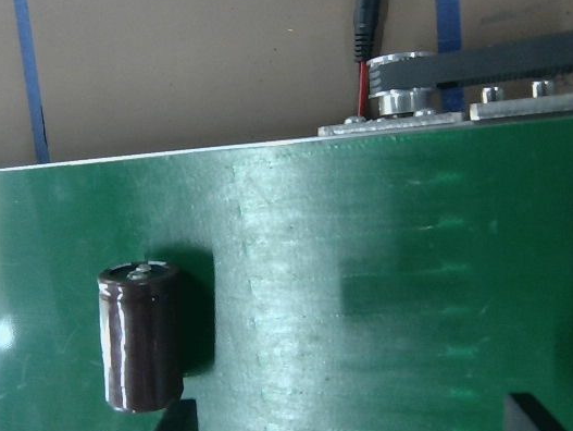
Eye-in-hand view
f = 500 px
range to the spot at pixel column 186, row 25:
0.262 meters
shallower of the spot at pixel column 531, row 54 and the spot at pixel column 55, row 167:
The spot at pixel column 531, row 54
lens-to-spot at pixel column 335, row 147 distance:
0.174 meters
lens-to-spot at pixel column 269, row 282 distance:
0.193 meters
